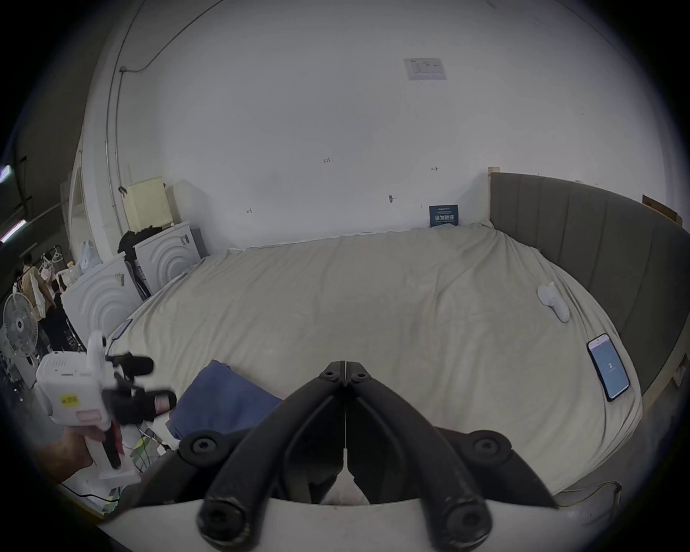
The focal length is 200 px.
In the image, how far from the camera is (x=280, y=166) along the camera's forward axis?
1144 mm

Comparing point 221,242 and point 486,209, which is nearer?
point 486,209

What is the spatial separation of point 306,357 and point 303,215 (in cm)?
105.5

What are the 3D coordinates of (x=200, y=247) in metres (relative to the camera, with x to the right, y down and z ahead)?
(-1.339, -0.266, 1.585)

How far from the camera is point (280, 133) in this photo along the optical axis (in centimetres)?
103.6

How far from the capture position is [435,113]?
0.816 meters

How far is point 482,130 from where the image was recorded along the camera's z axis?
0.784m

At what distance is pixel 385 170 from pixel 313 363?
3.460 ft

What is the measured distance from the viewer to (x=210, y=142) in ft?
3.668

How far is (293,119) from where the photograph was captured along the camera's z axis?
0.981m

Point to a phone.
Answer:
(609,367)

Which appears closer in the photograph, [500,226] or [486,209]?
[500,226]

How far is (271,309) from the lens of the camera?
0.576 meters

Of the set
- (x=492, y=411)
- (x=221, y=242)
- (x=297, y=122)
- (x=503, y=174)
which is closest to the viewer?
(x=492, y=411)

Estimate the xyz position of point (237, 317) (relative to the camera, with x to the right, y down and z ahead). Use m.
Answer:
(-0.331, 0.126, 0.569)

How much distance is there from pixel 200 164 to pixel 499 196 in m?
2.046

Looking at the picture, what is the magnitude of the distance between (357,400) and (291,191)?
1.326m

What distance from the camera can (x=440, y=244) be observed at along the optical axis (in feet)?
2.594

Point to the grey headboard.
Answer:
(583, 239)

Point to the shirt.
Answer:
(224,400)
